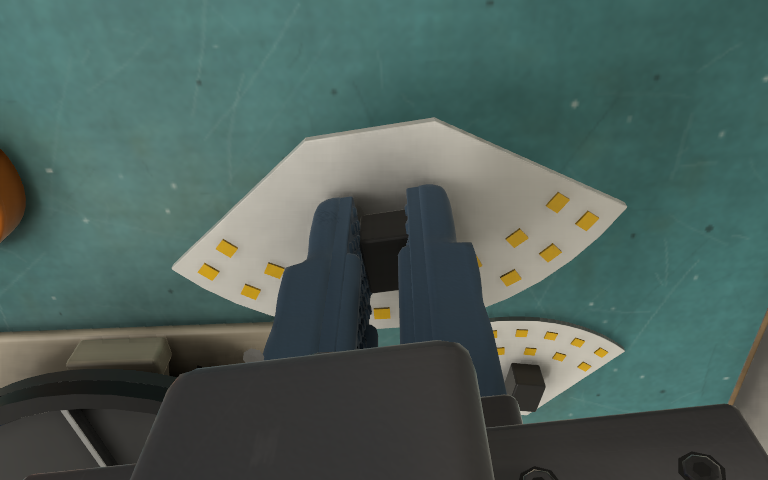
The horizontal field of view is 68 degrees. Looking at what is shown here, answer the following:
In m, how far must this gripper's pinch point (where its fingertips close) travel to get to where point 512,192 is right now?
0.04

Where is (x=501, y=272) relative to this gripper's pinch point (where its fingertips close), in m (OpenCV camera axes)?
(0.034, 0.011, 0.011)

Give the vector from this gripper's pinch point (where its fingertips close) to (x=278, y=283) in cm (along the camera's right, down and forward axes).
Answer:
(-3.3, 1.5, 1.4)

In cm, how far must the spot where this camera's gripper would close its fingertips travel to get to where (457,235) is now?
2.1

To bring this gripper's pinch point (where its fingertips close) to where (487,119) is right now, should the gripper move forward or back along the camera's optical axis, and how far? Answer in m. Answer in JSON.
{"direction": "forward", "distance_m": 0.045}

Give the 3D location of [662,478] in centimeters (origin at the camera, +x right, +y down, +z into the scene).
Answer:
(3.1, 2.6, 6.3)

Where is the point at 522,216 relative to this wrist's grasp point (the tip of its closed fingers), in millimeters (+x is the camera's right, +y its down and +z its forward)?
(38, -5, 0)

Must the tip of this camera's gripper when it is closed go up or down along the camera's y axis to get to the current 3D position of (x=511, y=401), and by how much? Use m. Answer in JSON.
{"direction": "down", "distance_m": 0.026}

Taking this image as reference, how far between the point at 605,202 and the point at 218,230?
0.358ft

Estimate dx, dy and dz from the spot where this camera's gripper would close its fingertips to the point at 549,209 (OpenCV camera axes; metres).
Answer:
(0.045, -0.007, -0.001)

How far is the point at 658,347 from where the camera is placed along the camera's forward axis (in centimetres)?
26.5

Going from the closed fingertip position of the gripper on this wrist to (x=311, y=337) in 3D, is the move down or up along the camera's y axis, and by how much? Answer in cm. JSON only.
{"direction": "down", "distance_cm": 2.0}

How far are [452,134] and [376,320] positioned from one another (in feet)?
0.22

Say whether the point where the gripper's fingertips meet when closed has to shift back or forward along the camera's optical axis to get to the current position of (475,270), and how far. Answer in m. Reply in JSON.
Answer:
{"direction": "back", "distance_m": 0.043}

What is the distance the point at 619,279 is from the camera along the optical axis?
243 millimetres

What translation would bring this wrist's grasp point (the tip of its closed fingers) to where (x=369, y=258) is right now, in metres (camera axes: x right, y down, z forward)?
(-0.005, 0.007, -0.008)

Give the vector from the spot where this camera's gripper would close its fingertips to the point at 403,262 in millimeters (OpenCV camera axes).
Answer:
(3, 7, -35)

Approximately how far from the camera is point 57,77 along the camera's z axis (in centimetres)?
19.6

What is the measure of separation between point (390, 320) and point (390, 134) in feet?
0.21

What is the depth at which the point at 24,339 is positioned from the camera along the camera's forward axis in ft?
0.84
